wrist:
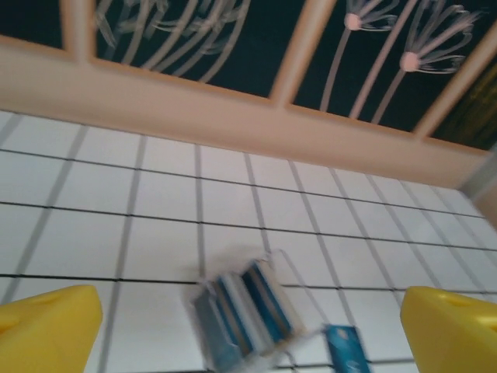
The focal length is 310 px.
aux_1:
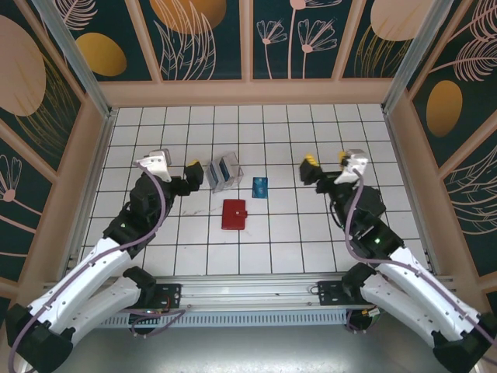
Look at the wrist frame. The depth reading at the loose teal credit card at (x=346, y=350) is 37 cm.
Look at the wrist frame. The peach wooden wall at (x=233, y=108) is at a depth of 59 cm.
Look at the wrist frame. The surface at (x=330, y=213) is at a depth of 56 cm.
